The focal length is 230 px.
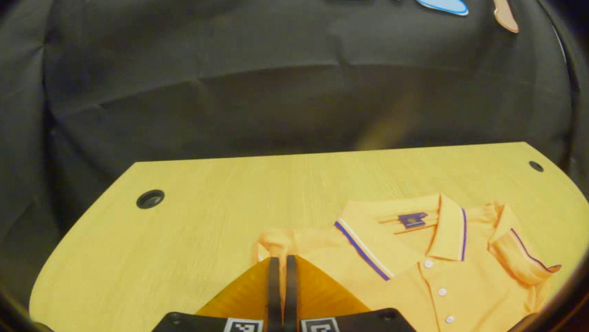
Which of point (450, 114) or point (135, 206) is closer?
point (135, 206)

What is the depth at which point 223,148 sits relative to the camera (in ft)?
1.631

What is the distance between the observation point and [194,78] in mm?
414

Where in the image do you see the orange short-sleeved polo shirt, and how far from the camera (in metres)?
(433,271), 0.171 metres

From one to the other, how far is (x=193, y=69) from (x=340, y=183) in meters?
0.401

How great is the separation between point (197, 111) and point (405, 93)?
459 mm

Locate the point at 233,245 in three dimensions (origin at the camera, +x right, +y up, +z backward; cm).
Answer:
(-7.0, -10.5, -23.7)

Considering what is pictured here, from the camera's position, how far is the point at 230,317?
0.075 metres

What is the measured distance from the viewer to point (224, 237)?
0.248 metres

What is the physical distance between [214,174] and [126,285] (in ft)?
0.869

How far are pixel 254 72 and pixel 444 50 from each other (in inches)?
16.86

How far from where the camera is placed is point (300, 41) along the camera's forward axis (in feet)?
1.227

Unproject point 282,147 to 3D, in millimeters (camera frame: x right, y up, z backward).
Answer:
(-28, 46, -493)

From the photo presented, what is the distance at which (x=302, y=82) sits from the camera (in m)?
0.415

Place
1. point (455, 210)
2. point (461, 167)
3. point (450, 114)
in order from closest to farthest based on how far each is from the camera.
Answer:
point (455, 210) → point (461, 167) → point (450, 114)

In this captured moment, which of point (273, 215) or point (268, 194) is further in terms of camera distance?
point (268, 194)

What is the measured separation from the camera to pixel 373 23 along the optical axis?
0.338 metres

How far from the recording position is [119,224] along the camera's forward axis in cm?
25.6

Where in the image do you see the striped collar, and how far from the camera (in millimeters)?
(399, 229), 233 millimeters

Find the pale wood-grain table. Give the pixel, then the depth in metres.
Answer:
(225,215), 0.283 metres
